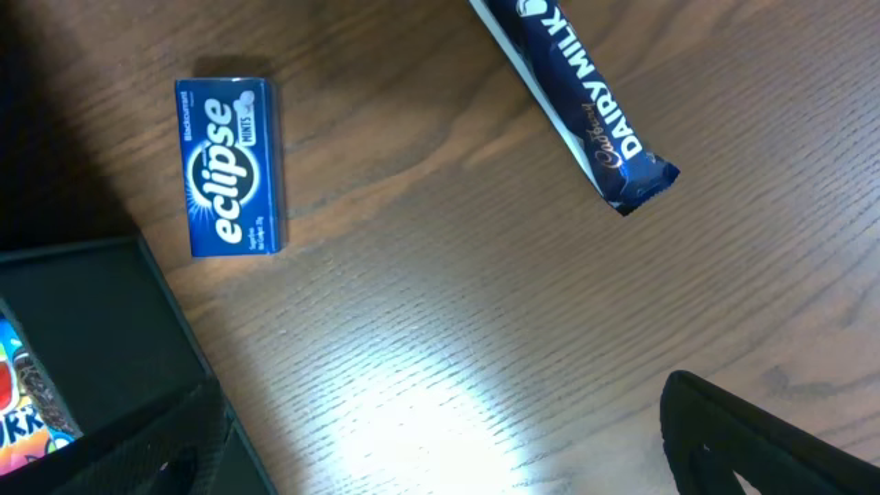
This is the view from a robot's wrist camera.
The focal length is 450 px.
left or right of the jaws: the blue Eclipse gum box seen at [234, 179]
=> Left.
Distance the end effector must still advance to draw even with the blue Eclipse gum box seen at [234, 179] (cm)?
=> About 11.7 cm.
